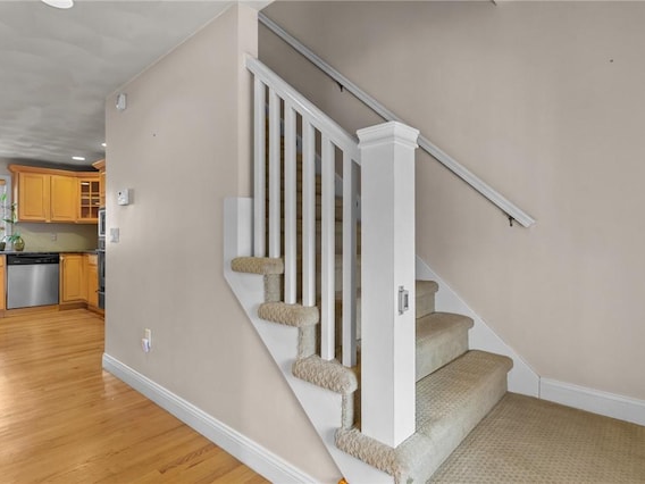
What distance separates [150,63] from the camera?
2601 millimetres

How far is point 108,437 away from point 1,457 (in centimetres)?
48

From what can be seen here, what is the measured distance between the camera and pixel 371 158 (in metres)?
1.36

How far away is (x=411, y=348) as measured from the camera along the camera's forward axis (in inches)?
54.7

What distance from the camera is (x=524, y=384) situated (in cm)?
214

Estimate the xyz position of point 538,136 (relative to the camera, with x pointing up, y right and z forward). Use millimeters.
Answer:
(560, 1153, 2074)

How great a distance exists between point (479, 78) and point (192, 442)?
262 centimetres

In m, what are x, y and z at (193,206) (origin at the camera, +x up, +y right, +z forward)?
(0.21, -0.75, 2.26)

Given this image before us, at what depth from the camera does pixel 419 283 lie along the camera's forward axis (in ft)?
7.80

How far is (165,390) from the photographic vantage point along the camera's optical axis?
252cm

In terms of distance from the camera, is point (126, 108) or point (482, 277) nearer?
point (482, 277)

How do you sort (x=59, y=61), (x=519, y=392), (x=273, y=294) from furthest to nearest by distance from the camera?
1. (x=59, y=61)
2. (x=519, y=392)
3. (x=273, y=294)

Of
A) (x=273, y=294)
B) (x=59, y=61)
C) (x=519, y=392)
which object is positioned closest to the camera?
(x=273, y=294)

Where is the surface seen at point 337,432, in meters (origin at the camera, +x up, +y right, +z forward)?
(-0.71, 0.06, 1.44)

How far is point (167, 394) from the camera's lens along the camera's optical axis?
2484 mm

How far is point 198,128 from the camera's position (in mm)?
2230

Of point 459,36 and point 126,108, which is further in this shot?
point 126,108

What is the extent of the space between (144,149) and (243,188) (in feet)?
3.81

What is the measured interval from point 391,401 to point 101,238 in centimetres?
507

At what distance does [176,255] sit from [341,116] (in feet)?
5.27

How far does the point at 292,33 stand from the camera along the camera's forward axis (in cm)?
342

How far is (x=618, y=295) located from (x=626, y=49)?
1.16 m

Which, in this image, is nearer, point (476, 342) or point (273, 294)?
point (273, 294)
